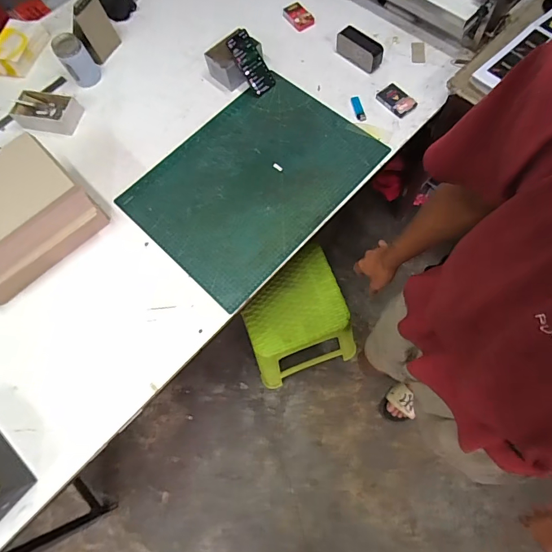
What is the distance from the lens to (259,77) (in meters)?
1.129

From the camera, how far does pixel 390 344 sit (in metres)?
0.763

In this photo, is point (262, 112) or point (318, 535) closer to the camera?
point (262, 112)

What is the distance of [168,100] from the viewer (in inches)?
46.98

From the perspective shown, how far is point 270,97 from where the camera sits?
113.3 cm

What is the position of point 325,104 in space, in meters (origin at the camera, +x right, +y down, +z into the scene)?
(0.147, -0.510, 1.105)

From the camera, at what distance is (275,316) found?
44.09 inches

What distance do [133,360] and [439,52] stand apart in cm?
120.3

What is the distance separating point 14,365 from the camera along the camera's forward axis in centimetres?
92.8

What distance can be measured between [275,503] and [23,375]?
0.939 m

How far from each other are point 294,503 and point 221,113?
1.317 meters

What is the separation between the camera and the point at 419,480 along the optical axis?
4.665 feet

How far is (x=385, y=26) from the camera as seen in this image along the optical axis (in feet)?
3.722

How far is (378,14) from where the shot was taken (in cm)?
117.3

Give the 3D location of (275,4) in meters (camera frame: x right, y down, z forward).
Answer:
(-0.003, -0.962, 1.296)

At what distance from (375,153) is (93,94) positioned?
3.042ft

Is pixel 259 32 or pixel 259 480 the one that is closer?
pixel 259 32

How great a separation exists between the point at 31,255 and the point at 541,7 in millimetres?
1490

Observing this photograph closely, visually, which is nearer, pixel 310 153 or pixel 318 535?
pixel 310 153

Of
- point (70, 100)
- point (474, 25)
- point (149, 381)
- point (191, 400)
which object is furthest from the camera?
point (191, 400)

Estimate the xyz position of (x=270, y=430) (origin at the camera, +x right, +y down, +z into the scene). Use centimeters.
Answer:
(-1.7, 56.9, 150.9)

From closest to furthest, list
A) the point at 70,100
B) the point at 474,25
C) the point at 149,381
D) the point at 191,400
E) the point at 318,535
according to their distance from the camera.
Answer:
the point at 149,381
the point at 474,25
the point at 70,100
the point at 318,535
the point at 191,400

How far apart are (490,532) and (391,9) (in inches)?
69.60
